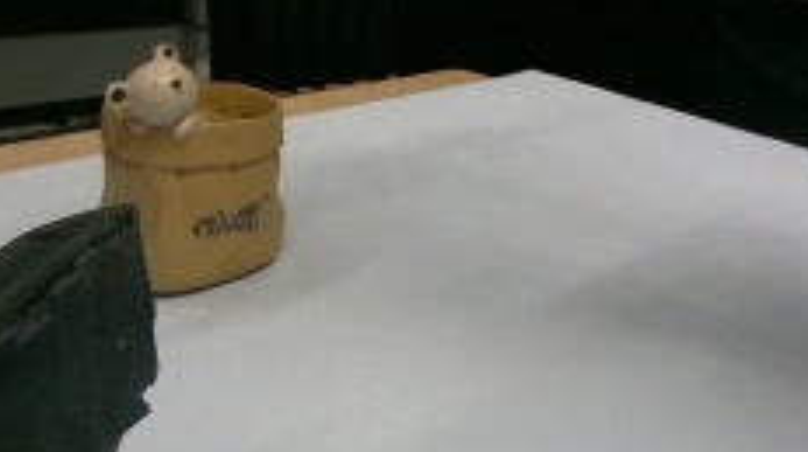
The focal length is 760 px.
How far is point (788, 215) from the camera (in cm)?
50.8
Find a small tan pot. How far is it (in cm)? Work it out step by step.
Position in the image: (197, 183)
Edge pixels: (103, 189), (274, 189)
Size in the image = 274 - 103 = 171 px
True size: about 7.3 cm
Depth = focal length * true size / size in the image = 760 * 7.3 / 171 = 32.4 cm
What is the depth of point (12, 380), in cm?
6.5
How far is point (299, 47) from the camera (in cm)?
227.6
